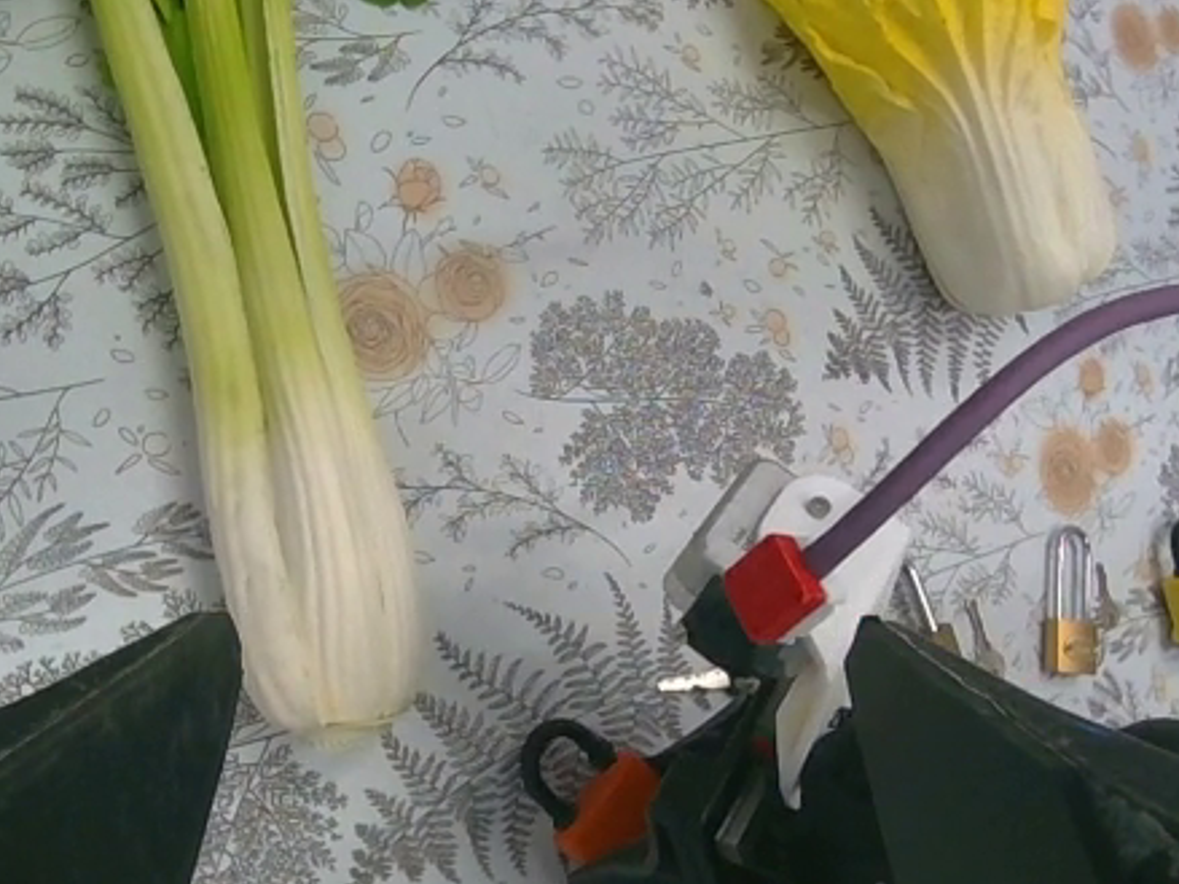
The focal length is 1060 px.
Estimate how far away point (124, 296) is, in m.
0.33
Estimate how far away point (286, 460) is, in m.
0.31
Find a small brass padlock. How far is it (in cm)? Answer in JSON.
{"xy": [1072, 632], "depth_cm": 51.5}
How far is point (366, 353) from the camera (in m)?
0.37
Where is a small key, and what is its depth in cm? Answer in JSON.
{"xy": [917, 600], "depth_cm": 47.4}
